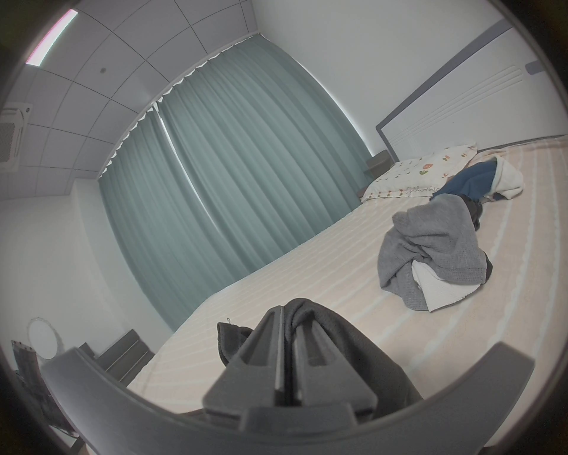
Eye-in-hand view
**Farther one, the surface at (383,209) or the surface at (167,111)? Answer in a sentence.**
I'd go with the surface at (167,111).

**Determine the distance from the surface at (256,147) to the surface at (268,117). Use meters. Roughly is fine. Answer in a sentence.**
That's roughly 0.3 meters.

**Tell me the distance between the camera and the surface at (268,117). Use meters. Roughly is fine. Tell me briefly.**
About 1.3 meters.

